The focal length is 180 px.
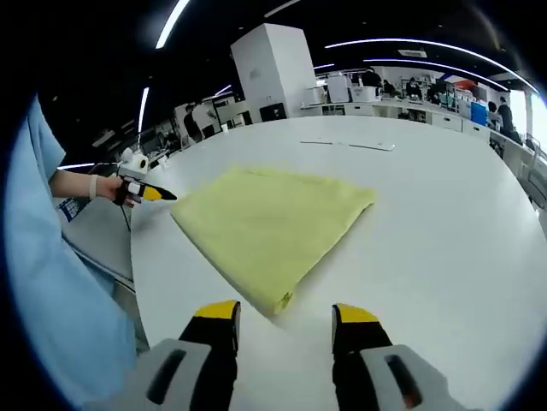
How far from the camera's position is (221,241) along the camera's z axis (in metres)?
0.23

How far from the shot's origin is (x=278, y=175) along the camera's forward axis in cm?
35.7

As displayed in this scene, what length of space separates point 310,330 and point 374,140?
0.51 metres

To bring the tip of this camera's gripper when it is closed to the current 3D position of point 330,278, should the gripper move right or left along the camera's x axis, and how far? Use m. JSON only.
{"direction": "right", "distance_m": 0.032}

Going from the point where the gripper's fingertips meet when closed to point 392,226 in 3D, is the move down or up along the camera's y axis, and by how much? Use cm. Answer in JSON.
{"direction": "up", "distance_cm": 4.6}

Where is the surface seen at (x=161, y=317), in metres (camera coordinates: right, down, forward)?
(-0.137, 0.112, 0.147)

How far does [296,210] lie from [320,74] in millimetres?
6553

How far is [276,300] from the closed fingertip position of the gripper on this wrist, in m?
0.03

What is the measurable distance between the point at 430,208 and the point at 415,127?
2.142 feet

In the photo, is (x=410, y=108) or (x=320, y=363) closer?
(x=320, y=363)

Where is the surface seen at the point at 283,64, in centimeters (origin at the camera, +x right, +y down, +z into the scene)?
(0.1, -239.5, 205.1)

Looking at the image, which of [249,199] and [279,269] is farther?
[249,199]

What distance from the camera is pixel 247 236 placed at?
0.23m

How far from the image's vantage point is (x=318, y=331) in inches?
4.65

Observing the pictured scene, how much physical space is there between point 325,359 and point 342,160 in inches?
14.22

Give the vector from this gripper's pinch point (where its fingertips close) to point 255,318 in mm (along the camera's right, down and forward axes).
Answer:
(-36, 31, 11)

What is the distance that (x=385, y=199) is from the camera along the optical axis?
227 millimetres

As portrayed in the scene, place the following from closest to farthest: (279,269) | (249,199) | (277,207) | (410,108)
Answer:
(279,269), (277,207), (249,199), (410,108)

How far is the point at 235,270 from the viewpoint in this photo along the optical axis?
0.19 meters

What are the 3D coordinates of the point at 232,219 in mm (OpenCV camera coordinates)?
(-77, 2, 267)

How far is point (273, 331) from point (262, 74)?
3.25 metres

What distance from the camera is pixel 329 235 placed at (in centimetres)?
19.7

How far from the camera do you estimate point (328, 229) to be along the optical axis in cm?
20.4

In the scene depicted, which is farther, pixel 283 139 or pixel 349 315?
pixel 283 139

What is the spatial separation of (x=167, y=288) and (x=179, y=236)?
0.11 m

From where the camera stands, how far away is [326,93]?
2082mm

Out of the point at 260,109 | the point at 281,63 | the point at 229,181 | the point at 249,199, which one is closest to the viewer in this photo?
the point at 249,199
